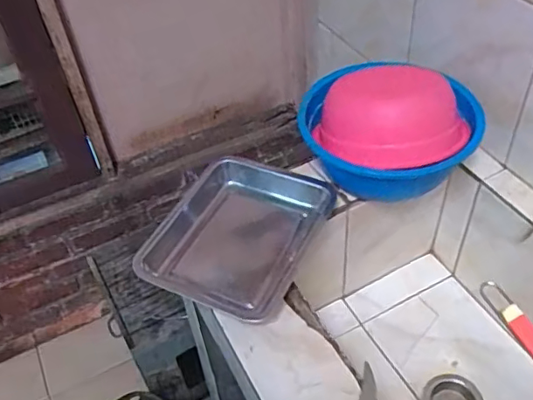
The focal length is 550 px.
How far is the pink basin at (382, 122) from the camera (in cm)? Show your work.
Endpoints: (312, 129), (470, 129)
True size: about 26.9 cm
Apparent size = 470 - 312 = 158 px
Distance = focal length * true size / apparent size = 550 * 26.9 / 158 = 93.6 cm
